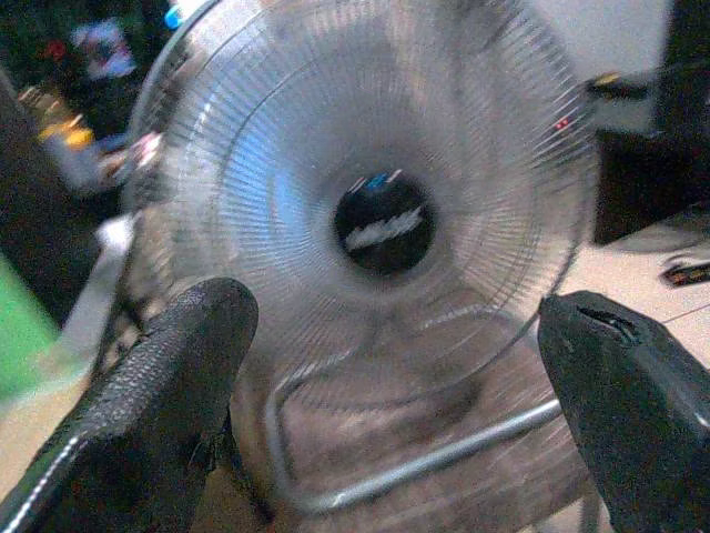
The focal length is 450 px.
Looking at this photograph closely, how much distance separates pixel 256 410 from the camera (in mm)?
613

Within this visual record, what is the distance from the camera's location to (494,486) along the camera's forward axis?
493 mm

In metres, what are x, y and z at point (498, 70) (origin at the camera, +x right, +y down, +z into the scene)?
(0.099, -0.142, 0.320)

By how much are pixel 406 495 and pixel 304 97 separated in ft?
1.36

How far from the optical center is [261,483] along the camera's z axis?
524 millimetres

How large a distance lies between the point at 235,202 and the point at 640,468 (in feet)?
0.97

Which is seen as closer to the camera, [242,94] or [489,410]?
[242,94]

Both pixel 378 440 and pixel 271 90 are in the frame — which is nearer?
pixel 271 90

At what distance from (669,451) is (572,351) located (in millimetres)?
26

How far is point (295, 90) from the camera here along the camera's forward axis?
0.30m

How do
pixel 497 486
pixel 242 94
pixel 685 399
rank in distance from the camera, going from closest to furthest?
pixel 685 399, pixel 242 94, pixel 497 486

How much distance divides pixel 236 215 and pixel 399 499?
0.35 meters

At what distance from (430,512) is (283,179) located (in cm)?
38.4

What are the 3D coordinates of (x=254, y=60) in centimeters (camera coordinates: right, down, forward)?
(-7.0, -13.8, 29.7)

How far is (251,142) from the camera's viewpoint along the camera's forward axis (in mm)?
307

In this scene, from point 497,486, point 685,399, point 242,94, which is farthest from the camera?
point 497,486

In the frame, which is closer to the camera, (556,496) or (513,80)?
(513,80)

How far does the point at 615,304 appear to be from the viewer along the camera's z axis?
0.271ft

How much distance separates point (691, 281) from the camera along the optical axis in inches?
41.57

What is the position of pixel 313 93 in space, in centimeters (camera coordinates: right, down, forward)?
(-3.2, -11.8, 30.3)

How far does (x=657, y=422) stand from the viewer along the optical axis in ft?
0.21

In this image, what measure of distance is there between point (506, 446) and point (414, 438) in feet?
0.34

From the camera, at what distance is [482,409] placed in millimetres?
541
